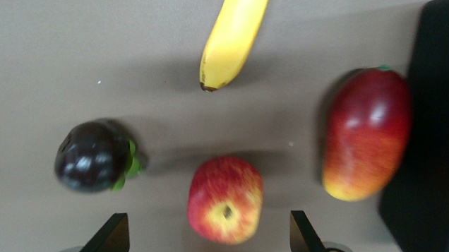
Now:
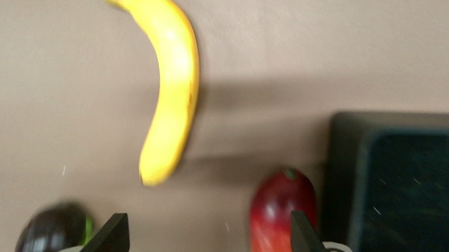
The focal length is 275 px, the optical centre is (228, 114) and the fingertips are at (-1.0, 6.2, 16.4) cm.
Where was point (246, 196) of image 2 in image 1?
[314, 105]
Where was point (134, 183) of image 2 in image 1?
[185, 96]
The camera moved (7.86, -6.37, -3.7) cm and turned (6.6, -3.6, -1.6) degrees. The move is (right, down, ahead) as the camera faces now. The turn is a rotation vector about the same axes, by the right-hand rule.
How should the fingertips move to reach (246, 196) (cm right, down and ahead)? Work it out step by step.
Same point in image 1: (314, 105)
Lens distortion: small
With the camera's turn undone = (314, 105) rotated by (-6.6, 3.6, 1.6) degrees = (333, 140)
Disparity in x = 333 - 246 = 87 px
Pixels from centre = 333 - 228 = 105 px
Depth = (focal length · move right - pixels from centre · move ahead) / disparity = (275 · 7.86 - 105 · (-3.7)) / 87 = (2161.5 - (-388.5)) / 87 = 2550 / 87 = 29.3 cm
Right of the camera = (x - centre x) · depth / focal length = (246 - 228) · 29.3 / 275 = 1.9 cm
Down from the camera = (y - centre y) · depth / focal length = (196 - 114) · 29.3 / 275 = 8.7 cm
Offset = (right, down, depth) - fingertips = (1.9, 8.7, 29.3) - (-1.0, 6.2, 16.4) = (2.9, 2.5, 12.9) cm
Between the fingers? no
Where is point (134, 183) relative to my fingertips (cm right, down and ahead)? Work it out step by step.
Same point in image 1: (185, 96)
Lens distortion: small
With the camera's turn undone = (185, 96) rotated by (-6.6, 3.6, 1.6) degrees = (203, 127)
Disparity in x = 203 - 134 = 69 px
Pixels from centre = 203 - 228 = -25 px
Depth = (focal length · move right - pixels from centre · move ahead) / disparity = (275 · 7.86 - (-25) · (-3.7)) / 69 = (2161.5 - 92.5) / 69 = 2069 / 69 = 30.0 cm
Right of the camera = (x - centre x) · depth / focal length = (134 - 228) · 30.0 / 275 = -10.3 cm
Down from the camera = (y - centre y) · depth / focal length = (183 - 114) · 30.0 / 275 = 7.5 cm
Offset = (right, down, depth) - fingertips = (-10.3, 7.5, 30.0) - (-1.0, 6.2, 16.4) = (-9.3, 1.3, 13.6) cm
Between the fingers? no
